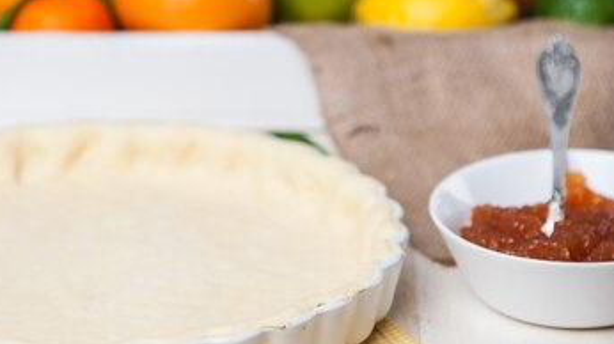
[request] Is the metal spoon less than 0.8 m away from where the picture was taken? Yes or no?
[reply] No.
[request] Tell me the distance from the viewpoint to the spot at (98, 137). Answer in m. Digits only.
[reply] 1.24
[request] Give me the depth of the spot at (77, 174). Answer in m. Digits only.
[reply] 1.23
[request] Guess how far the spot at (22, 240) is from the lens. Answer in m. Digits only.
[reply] 1.15
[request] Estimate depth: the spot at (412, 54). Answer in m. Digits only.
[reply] 1.36
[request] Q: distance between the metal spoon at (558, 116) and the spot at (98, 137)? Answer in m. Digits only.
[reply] 0.24
